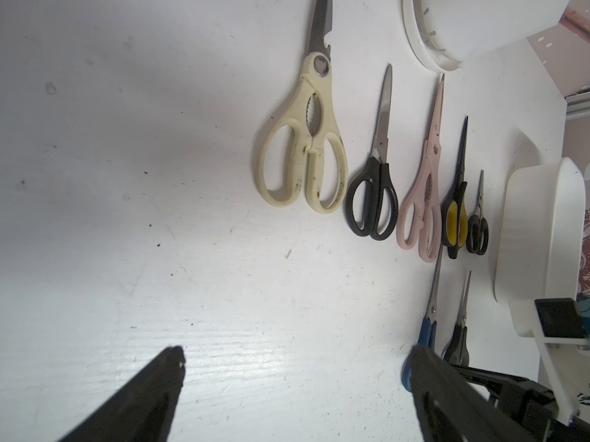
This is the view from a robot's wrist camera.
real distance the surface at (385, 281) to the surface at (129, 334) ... 22.7 cm.
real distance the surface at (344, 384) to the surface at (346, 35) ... 30.9 cm.
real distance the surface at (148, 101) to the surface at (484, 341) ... 52.2 cm.
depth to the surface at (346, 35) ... 22.5 cm.
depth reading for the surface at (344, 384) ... 24.3 cm.
